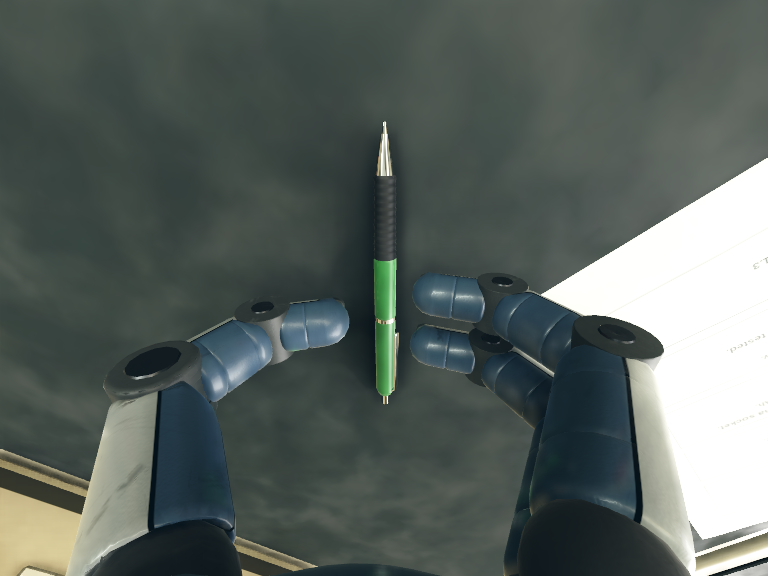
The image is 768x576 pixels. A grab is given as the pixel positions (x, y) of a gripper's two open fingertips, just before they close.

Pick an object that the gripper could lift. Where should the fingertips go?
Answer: [[352, 283], [417, 281]]

